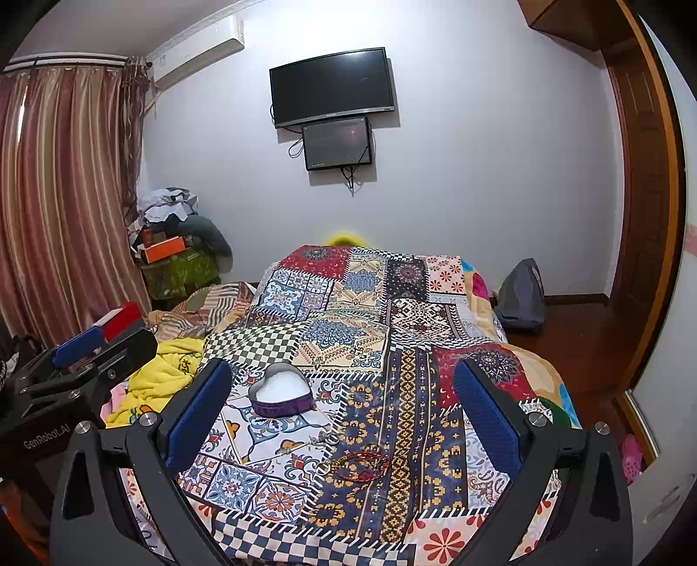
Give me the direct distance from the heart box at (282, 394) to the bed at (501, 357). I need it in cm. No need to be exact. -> 37 cm.
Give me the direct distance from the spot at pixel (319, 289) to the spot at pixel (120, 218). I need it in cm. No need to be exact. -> 175 cm.
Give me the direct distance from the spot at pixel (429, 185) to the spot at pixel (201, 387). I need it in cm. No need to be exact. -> 161 cm.
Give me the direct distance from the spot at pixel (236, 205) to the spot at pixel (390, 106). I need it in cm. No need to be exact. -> 121 cm.
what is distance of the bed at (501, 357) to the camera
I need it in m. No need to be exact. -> 0.40 m.
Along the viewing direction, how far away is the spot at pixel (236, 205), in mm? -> 1745 mm.
